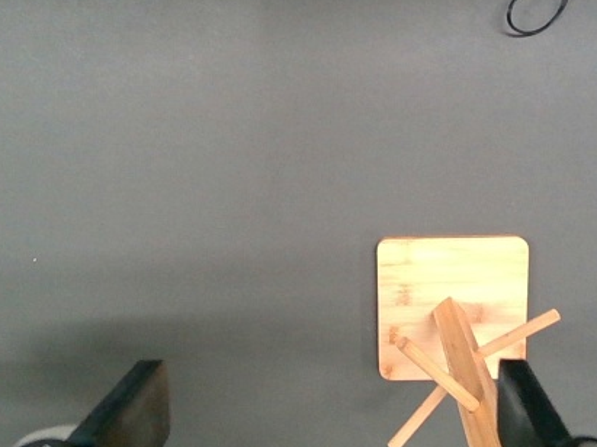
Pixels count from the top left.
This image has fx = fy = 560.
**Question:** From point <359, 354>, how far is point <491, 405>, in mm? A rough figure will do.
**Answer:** 263

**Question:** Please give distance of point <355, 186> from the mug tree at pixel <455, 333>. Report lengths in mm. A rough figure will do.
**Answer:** 183

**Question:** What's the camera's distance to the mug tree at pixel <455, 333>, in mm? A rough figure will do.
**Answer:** 515

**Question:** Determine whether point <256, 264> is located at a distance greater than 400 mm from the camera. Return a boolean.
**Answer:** True

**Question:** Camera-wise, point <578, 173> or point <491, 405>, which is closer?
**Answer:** point <491, 405>

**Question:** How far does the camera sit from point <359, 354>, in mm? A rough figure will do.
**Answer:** 637

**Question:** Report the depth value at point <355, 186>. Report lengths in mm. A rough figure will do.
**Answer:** 597

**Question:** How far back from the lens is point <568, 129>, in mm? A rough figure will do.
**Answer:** 555

